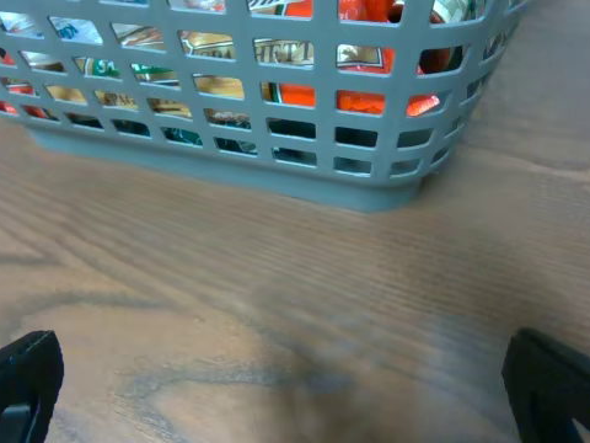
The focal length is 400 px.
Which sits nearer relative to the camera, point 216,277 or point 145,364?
point 145,364

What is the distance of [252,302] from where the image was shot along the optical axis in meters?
0.24

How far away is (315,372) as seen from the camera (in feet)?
0.69

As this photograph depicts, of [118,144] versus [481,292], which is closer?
[481,292]

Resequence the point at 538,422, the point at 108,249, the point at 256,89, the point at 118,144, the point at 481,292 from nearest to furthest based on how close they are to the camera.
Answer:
the point at 538,422
the point at 256,89
the point at 481,292
the point at 108,249
the point at 118,144

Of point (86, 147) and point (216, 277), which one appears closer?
point (216, 277)

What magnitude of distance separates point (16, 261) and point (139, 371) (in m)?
0.13

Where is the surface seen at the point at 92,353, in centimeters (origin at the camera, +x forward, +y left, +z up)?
(22.3, 11.5, -7.5)

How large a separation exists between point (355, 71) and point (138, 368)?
0.19 metres

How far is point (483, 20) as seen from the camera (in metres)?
0.15

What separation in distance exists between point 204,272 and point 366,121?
135 millimetres

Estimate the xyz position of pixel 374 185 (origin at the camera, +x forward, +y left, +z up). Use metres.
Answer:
(0.244, -0.048, 0.022)

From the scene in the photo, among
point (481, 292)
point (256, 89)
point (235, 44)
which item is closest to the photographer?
point (235, 44)

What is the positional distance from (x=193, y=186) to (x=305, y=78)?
147mm

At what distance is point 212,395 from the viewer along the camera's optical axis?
0.673 feet

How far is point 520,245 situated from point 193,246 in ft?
0.69

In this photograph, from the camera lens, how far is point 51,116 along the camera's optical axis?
0.29 meters

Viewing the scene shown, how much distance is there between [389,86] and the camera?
177 millimetres

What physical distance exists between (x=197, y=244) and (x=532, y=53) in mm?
362

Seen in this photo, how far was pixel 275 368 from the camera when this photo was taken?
21.2 cm

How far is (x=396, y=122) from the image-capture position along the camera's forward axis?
19.5cm

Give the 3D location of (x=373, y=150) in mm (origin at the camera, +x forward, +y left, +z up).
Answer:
(216, -42, 38)

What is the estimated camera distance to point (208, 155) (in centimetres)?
26.6
